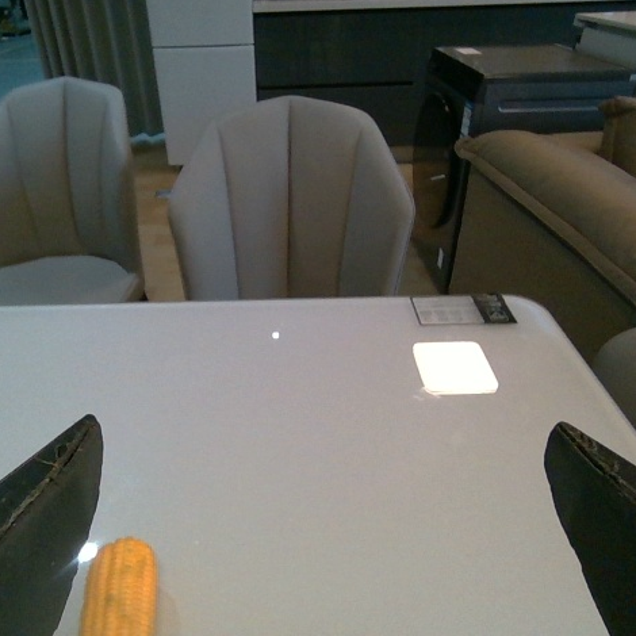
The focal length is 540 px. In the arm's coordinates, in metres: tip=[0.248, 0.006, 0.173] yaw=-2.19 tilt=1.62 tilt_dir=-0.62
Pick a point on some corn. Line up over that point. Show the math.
Corn: pixel (122, 590)
Going straight down, the gripper lands: below the picture
Error right in the picture ≈ -0.120 m
Error up in the picture ≈ 0.151 m
Picture right, in the arm's axes = (cos(yaw), sin(yaw)) = (cos(-2.19), sin(-2.19)) = (-0.580, -0.814)
Picture up, in the arm's axes = (-sin(yaw), cos(yaw)) = (0.814, -0.580)
Move = error right × picture right + error up × picture up = -0.120 × (-0.580, -0.814) + 0.151 × (0.814, -0.580) = (0.193, 0.010) m
New position = tip + move = (0.248, 0.006) + (0.193, 0.010) = (0.441, 0.016) m
Length of the move = √(0.193² + 0.010²) = 0.193 m
Already lined up (within 0.02 m)? 0.193 ≥ 0.02, so no
